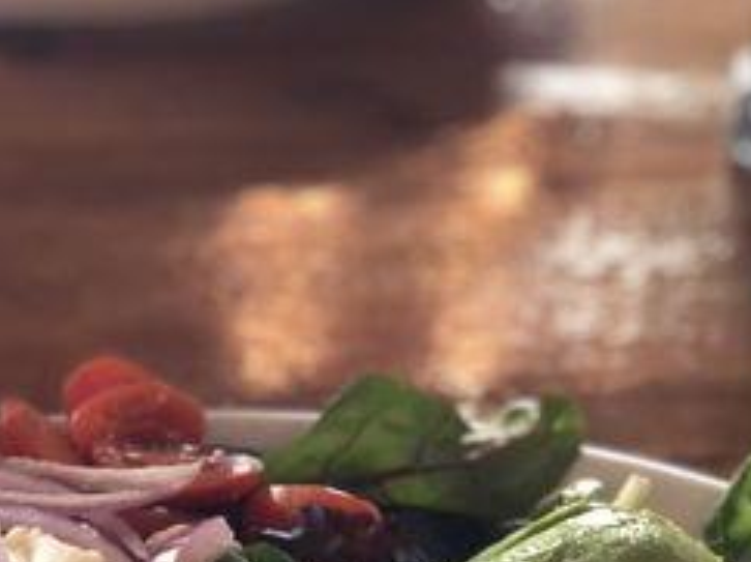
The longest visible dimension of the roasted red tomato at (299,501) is 25 mm.
